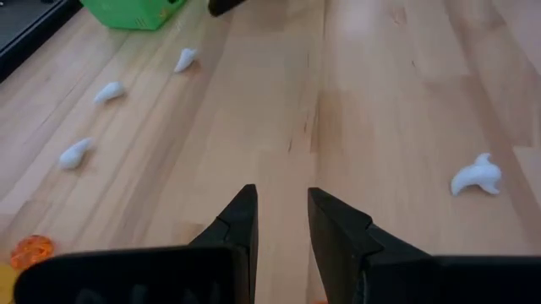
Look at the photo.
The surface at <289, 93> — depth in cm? 25.6 centimetres.
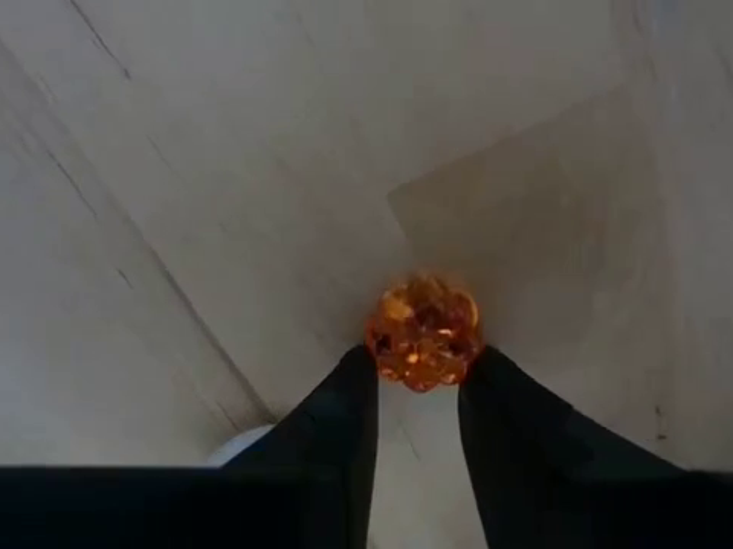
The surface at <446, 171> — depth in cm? 8.8 centimetres.
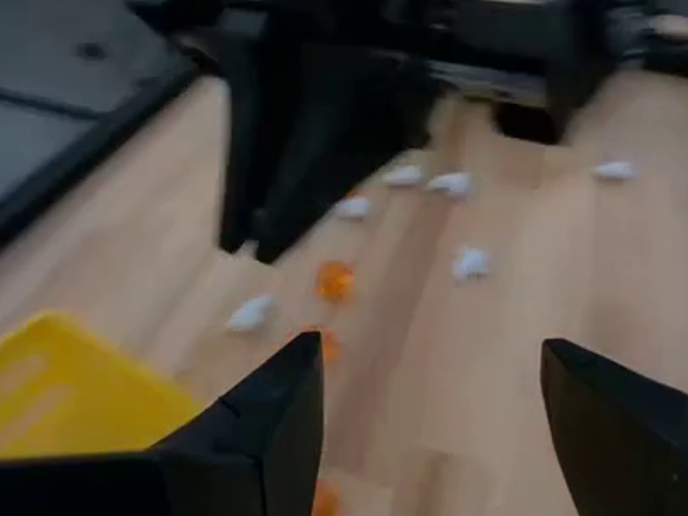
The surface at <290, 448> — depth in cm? 7.8 centimetres.
